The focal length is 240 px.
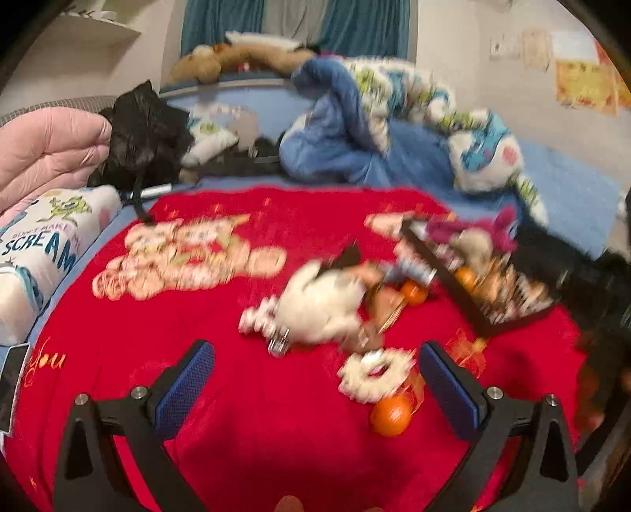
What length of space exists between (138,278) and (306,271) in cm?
27.4

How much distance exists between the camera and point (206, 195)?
634 mm

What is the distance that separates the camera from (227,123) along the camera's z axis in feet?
3.582

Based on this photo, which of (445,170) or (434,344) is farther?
(445,170)

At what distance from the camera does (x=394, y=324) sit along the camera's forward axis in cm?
28.5

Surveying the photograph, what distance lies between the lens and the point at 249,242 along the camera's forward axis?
444 millimetres

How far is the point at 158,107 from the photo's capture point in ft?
2.599

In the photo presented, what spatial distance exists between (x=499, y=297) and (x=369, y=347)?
0.794 ft

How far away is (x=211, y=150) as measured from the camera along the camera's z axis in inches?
39.55

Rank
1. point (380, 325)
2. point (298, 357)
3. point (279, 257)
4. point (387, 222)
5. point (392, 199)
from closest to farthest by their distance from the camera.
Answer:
1. point (298, 357)
2. point (380, 325)
3. point (279, 257)
4. point (387, 222)
5. point (392, 199)

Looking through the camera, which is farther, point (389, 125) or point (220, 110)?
point (220, 110)

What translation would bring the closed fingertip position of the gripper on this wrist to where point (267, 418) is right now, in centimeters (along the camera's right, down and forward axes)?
(-4.2, 9.6, 5.0)

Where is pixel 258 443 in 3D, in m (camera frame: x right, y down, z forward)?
(-0.048, 0.145, 0.159)

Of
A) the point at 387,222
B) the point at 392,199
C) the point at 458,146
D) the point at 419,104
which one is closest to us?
the point at 387,222

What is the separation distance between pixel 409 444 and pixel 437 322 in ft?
0.565

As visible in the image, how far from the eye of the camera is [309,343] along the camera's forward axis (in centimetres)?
24.9

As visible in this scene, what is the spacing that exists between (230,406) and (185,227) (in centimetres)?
42.4

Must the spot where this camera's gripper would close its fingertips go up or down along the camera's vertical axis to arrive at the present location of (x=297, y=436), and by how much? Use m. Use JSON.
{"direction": "down", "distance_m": 0.106}

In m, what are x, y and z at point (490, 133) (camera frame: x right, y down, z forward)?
(0.728, -0.571, 0.688)

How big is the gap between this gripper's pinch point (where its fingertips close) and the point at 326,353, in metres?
0.127

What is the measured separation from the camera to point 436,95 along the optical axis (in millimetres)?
854

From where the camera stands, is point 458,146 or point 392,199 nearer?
point 392,199

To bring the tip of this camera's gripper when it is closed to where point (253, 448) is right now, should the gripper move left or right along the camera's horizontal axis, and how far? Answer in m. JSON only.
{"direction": "left", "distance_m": 0.051}

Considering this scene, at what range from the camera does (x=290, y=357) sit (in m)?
0.237

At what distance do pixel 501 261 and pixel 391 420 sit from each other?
0.358 meters

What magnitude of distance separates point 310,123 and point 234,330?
2.743ft

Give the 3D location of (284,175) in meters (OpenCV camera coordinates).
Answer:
(-0.132, -0.402, 0.963)
